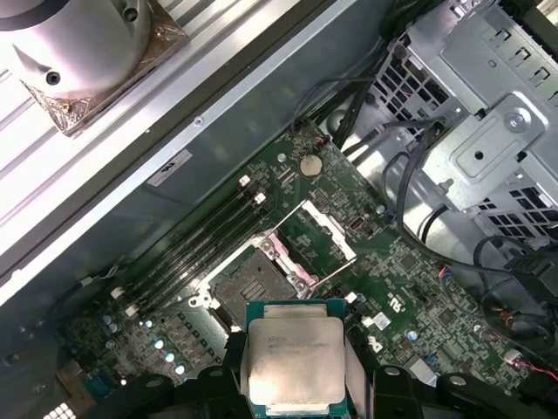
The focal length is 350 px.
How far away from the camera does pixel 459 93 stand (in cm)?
23.8

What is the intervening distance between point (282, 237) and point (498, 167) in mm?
174

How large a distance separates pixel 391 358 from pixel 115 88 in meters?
0.363

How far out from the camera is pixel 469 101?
9.36 inches

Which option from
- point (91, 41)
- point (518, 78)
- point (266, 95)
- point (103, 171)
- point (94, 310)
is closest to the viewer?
point (103, 171)

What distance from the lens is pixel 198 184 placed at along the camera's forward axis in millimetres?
273

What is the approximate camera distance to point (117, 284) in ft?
1.013

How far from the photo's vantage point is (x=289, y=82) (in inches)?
8.46

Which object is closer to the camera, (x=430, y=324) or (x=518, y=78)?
(x=518, y=78)

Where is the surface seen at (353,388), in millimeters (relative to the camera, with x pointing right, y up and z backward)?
(29, -66, -129)

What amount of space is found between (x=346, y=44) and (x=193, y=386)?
23.8 centimetres

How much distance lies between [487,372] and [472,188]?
179mm

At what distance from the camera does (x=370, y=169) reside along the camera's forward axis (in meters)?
0.329

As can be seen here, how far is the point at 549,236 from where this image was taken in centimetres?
26.2

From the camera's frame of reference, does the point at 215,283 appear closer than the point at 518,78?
No

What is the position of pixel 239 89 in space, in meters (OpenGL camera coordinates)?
(-0.019, 0.061, -0.170)

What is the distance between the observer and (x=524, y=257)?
0.256 m
